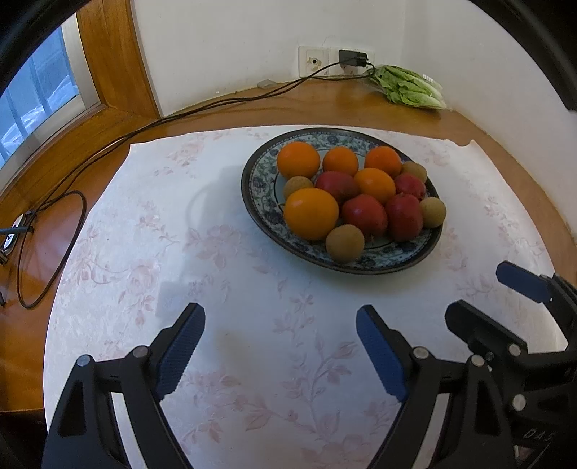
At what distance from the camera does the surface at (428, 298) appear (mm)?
131
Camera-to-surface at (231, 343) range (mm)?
122
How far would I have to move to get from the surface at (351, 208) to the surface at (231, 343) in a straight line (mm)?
113
